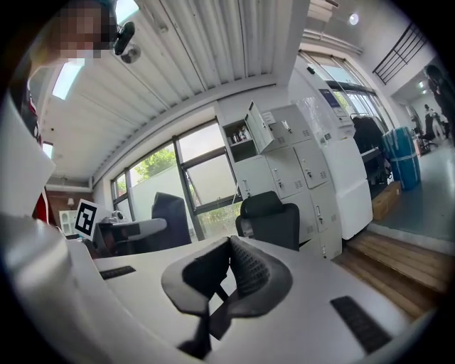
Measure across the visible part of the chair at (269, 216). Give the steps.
Real span ≈ 46.9 cm
Edges: (240, 209), (299, 224)
Span in the image = √((299 - 240)² + (224 - 209)²) = 61 px
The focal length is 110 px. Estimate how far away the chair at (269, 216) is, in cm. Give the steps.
Depth = focal length · real span / span in the image = 110 · 46.9 / 61 = 84.6 cm
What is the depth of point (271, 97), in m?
1.456
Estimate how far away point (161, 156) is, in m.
2.028
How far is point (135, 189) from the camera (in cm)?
211.4
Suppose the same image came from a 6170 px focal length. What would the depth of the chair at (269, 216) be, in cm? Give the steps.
Depth = focal length · real span / span in the image = 6170 · 46.9 / 61 = 4743.8 cm
